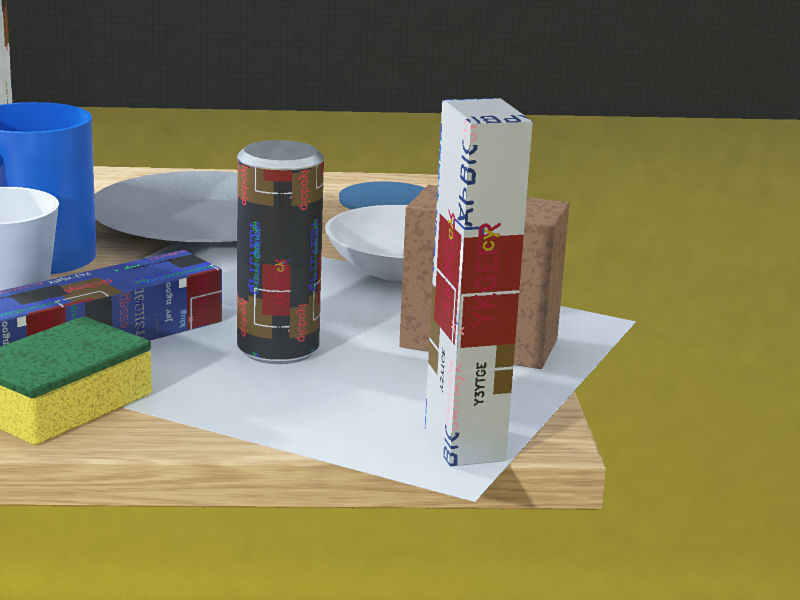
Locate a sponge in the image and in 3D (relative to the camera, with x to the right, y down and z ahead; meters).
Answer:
[70, 378], at (-0.184, 0.044, 0.820)

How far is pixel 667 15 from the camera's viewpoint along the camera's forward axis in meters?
4.126

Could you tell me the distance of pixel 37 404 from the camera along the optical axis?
80.5 centimetres

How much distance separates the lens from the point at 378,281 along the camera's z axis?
3.526 ft

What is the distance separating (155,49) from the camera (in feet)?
13.204

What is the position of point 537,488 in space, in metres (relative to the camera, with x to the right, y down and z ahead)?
(0.077, 0.106, 0.825)

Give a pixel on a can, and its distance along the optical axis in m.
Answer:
[279, 250], 0.898 m

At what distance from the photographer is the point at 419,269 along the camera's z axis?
0.940 meters

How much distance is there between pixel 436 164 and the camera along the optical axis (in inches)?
145.07

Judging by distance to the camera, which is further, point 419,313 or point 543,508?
point 419,313

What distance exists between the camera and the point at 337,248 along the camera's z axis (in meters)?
1.066

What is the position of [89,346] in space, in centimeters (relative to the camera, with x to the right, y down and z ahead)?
(-18.1, 2.7, 85.6)

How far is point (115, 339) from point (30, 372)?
6.4cm

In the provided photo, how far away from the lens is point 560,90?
4177 mm

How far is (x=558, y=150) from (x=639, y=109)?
0.481m

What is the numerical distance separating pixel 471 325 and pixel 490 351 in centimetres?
2.0

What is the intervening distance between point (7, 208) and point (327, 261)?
24.4cm

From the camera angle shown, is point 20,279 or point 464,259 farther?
point 20,279

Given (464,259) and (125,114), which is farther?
(125,114)
